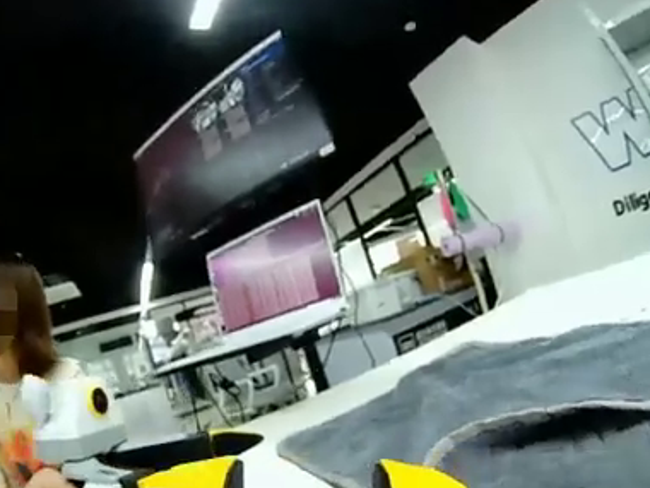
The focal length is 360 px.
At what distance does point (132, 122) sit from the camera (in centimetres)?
248.0

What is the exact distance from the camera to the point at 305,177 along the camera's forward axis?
77.3 cm

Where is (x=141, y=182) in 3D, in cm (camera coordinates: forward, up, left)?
(98.2, 20.2, 54.3)

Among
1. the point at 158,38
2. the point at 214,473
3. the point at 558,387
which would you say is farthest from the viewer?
the point at 158,38

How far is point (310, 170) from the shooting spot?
0.753 metres

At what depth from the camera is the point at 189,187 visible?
88.5cm

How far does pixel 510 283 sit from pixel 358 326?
4.053 feet

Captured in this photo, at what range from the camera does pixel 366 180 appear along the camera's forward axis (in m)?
4.637

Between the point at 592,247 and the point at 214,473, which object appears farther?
the point at 592,247

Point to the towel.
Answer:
[621,401]

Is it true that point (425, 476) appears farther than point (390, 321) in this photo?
No

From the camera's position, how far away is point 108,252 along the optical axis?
14.083ft

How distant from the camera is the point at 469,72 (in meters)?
2.589

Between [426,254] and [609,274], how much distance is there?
2.230m

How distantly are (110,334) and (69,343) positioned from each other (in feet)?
2.365

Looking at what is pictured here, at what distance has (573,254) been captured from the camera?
219.4 centimetres

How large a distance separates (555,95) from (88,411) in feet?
9.840

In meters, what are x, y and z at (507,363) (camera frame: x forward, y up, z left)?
(0.335, -0.119, -0.195)
